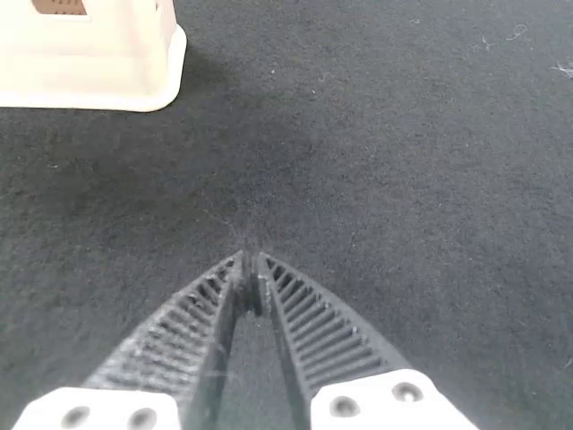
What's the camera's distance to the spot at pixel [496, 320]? Around 17.6 cm.
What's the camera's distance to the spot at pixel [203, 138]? Around 21.4 cm.
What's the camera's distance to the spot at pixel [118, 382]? Around 8.1 cm.
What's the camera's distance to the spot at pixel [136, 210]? Around 19.2 cm.
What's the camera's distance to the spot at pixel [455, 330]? Around 17.3 cm.
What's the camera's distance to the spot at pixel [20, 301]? Around 17.0 cm.
